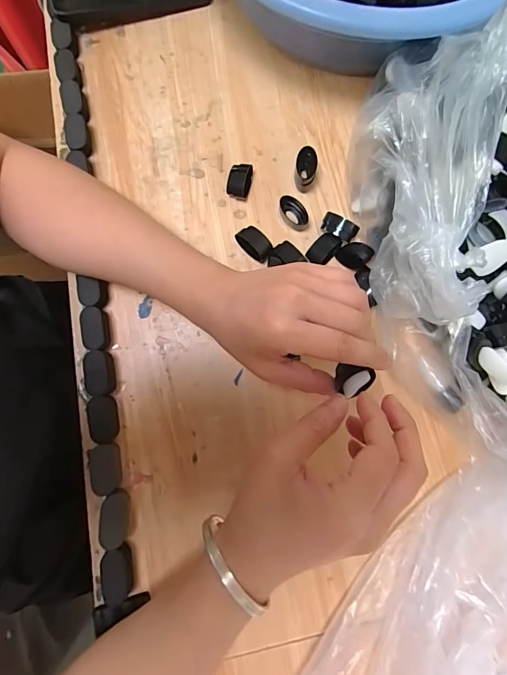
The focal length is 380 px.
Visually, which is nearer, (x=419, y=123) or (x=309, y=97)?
(x=419, y=123)

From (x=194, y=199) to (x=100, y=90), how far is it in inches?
6.21

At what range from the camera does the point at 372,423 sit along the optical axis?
22.1 cm

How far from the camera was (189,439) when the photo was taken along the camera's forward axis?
1.105 ft

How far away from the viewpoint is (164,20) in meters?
0.373

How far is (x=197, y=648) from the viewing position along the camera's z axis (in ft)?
0.780

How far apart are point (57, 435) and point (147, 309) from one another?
0.476 ft

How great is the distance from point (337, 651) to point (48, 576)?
29.5cm

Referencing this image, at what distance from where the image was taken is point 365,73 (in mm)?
358

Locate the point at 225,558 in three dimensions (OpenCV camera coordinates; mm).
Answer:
(-14, 118, 229)

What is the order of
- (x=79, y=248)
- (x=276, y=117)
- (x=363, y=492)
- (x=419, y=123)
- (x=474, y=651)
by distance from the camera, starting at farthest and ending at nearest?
(x=276, y=117) → (x=474, y=651) → (x=79, y=248) → (x=419, y=123) → (x=363, y=492)

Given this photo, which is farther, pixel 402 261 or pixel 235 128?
pixel 235 128

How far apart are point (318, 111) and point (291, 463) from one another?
0.350 metres

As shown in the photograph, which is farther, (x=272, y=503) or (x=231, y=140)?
(x=231, y=140)

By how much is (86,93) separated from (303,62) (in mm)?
229

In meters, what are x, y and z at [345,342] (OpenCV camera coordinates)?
(0.056, -0.001, 0.226)

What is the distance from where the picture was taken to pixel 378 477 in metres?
0.205

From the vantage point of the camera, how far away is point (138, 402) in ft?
1.109

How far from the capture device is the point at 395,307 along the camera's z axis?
0.976ft

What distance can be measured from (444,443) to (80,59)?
518 millimetres

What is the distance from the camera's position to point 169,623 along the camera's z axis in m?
0.253

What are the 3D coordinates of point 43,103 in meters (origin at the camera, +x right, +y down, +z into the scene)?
(-0.428, -0.489, 0.728)

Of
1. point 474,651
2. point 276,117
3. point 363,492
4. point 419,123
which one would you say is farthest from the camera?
point 276,117
